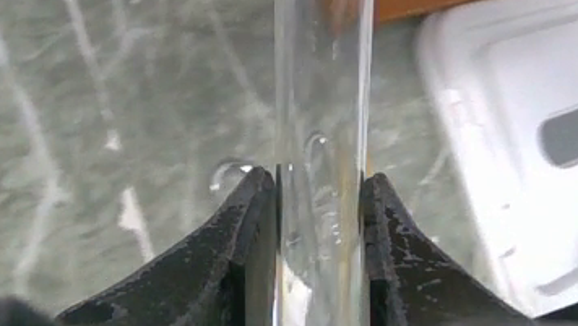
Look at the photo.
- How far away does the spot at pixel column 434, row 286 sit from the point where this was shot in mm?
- 87 mm.
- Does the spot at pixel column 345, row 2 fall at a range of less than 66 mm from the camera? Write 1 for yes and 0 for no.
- 0
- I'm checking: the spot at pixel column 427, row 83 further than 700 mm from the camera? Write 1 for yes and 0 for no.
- 0
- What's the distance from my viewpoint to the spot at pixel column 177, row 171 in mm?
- 371 mm.
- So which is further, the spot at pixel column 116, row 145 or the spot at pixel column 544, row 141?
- The spot at pixel column 544, row 141.
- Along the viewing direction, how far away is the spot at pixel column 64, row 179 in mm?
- 350 mm.
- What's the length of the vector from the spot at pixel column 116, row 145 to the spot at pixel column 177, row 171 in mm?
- 34 mm.
